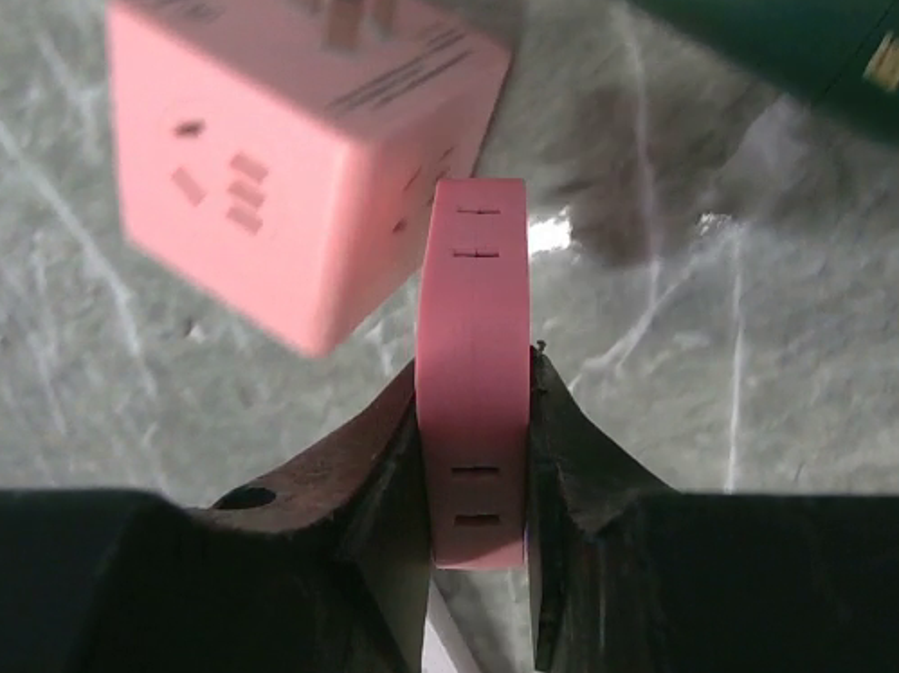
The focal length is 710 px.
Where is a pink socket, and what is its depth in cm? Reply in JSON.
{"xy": [471, 367], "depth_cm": 10.4}
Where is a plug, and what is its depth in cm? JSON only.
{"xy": [299, 101], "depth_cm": 11.9}
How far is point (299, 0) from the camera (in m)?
0.138
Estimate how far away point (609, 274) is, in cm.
18.1
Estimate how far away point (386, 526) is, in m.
0.064
